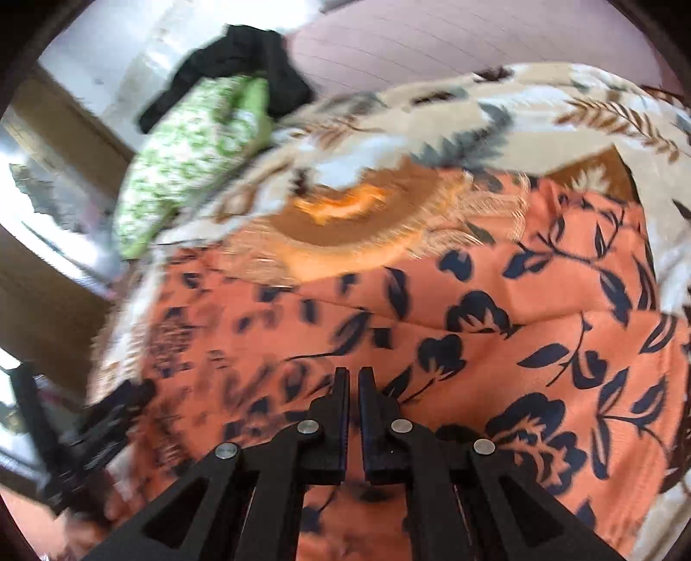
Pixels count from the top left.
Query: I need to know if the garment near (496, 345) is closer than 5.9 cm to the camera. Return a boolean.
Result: False
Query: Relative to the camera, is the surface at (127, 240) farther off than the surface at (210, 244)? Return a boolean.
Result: True
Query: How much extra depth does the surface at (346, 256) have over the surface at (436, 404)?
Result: 9.0 cm.
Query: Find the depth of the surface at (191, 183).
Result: 37.5 cm.
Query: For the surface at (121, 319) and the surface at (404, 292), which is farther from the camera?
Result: The surface at (121, 319).
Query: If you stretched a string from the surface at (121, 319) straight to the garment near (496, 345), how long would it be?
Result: 70.7 cm.
